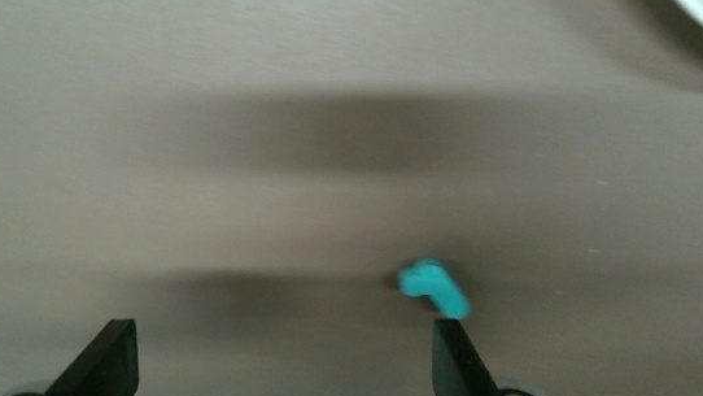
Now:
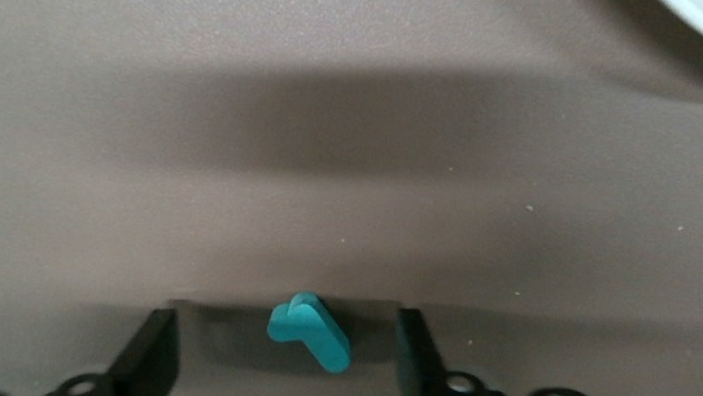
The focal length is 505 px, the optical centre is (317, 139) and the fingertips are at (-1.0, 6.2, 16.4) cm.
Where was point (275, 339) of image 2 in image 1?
[409, 294]
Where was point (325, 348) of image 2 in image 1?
[451, 300]
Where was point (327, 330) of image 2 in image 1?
[453, 286]
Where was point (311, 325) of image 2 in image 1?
[440, 282]
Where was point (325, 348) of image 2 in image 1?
[451, 300]
